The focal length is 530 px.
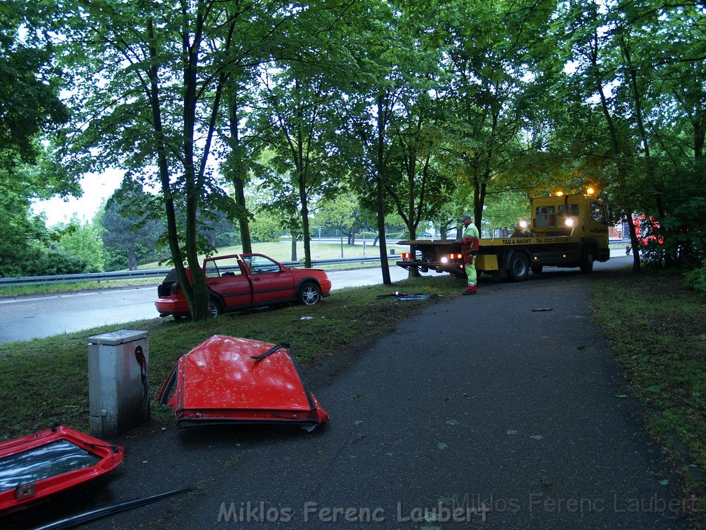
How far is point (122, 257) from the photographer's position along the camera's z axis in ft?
191

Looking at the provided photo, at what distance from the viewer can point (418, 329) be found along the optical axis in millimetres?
9361

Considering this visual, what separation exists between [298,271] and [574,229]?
1084cm

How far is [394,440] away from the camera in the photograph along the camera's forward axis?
437 cm

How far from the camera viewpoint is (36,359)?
829cm

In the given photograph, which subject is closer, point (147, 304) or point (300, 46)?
point (300, 46)

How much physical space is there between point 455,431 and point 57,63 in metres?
10.3

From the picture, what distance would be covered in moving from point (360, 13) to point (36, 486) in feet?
28.2

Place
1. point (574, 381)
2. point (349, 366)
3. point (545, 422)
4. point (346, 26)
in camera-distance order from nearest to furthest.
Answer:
point (545, 422), point (574, 381), point (349, 366), point (346, 26)

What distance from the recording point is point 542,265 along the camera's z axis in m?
18.1

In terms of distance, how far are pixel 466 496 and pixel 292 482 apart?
1.18 m

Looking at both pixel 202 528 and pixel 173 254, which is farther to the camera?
pixel 173 254

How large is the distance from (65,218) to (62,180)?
4571 centimetres

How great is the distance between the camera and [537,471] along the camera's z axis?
12.0ft

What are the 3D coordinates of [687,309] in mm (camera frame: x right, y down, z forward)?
(6071, 801, 9560)

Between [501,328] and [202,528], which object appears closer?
[202,528]

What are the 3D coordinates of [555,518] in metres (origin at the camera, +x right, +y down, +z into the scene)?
(1.19, 1.48, 3.08)

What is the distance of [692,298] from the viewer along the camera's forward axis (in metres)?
10.9

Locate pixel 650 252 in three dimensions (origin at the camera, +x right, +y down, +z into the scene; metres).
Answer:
(9.54, -0.40, 16.90)

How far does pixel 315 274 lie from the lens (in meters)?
14.5

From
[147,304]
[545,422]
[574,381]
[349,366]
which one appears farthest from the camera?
[147,304]

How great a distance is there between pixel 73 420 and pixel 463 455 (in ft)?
12.4

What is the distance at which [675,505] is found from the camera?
123 inches
